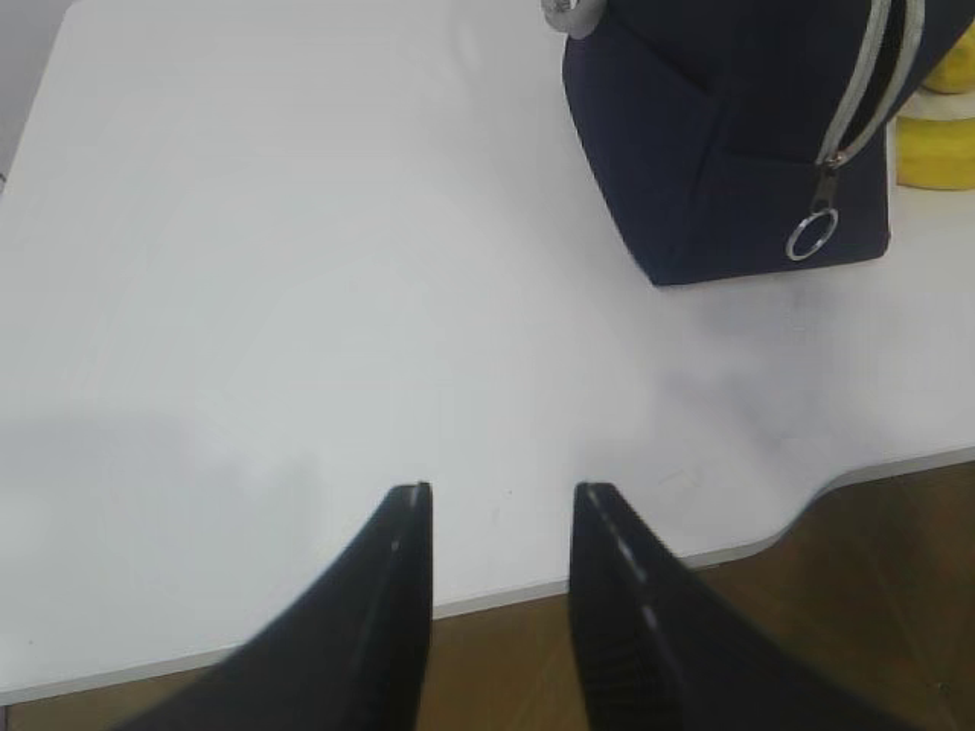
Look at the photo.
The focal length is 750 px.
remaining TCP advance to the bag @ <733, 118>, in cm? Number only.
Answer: 24.2
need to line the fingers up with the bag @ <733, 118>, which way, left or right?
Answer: right
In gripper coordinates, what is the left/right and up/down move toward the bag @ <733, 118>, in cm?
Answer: 10.3 right, 4.9 up
